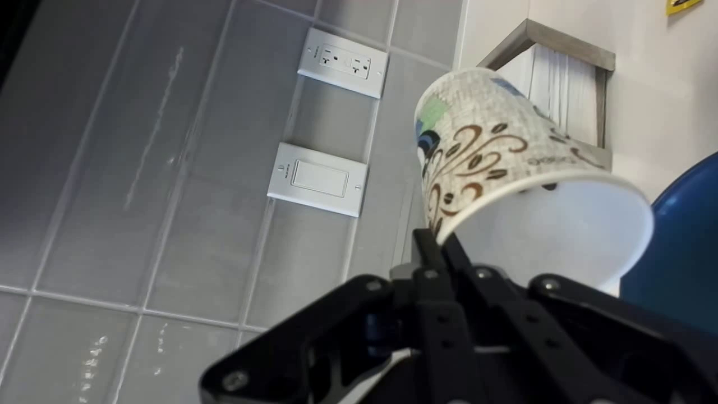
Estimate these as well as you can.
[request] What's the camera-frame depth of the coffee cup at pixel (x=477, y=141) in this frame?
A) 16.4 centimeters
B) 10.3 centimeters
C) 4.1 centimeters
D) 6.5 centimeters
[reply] A) 16.4 centimeters
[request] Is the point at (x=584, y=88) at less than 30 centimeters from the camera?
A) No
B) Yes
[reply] A) No
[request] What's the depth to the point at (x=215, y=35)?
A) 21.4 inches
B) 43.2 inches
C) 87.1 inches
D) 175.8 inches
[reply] A) 21.4 inches
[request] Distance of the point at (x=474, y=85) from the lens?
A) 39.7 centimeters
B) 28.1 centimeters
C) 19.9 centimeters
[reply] C) 19.9 centimeters
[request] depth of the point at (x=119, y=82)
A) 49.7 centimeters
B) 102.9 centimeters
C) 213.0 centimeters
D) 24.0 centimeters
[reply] A) 49.7 centimeters
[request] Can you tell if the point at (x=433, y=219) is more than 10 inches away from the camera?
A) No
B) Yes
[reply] A) No
